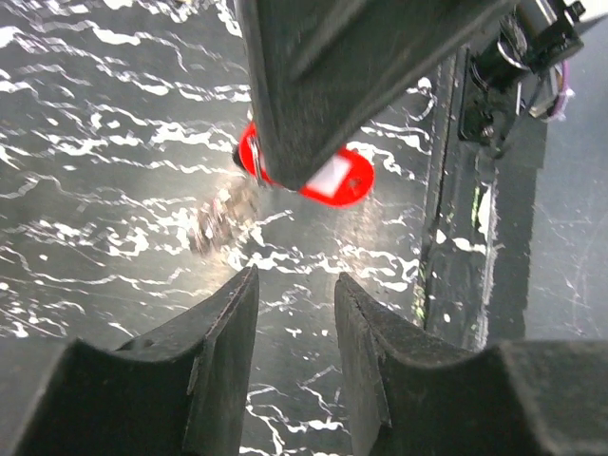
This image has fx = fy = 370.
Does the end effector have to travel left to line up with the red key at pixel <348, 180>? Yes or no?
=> no
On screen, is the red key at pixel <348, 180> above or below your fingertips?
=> above
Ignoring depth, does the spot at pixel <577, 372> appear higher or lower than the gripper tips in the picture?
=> lower
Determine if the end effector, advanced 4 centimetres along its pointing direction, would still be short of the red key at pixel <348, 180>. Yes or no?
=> no
